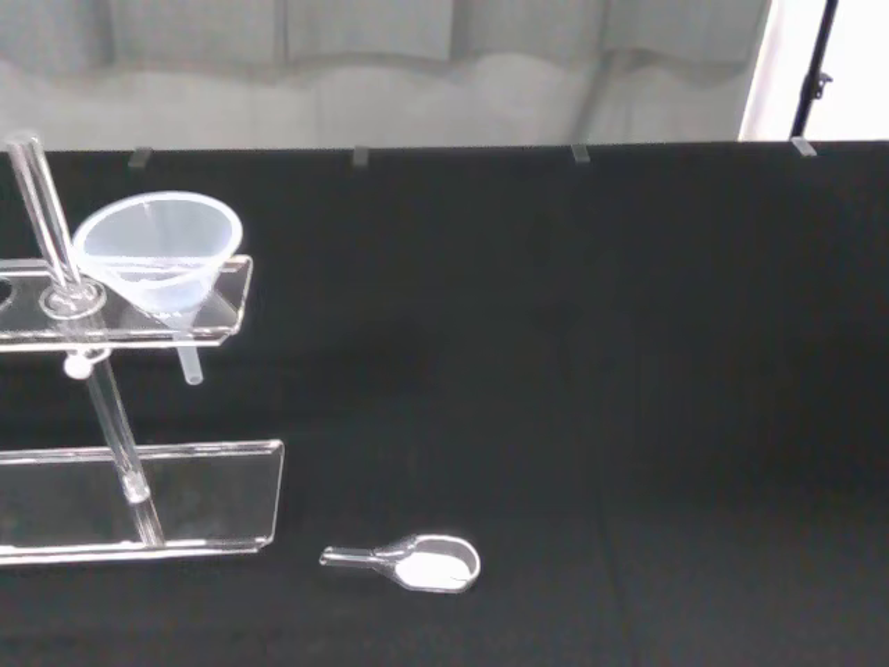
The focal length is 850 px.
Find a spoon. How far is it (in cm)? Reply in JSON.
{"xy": [410, 562], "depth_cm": 57.0}
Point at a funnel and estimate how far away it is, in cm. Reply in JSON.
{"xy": [157, 253], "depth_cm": 50.7}
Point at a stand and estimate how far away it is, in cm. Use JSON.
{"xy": [125, 492], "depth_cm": 61.2}
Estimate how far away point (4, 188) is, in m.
0.944
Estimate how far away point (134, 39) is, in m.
1.263
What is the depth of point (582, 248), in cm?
87.9
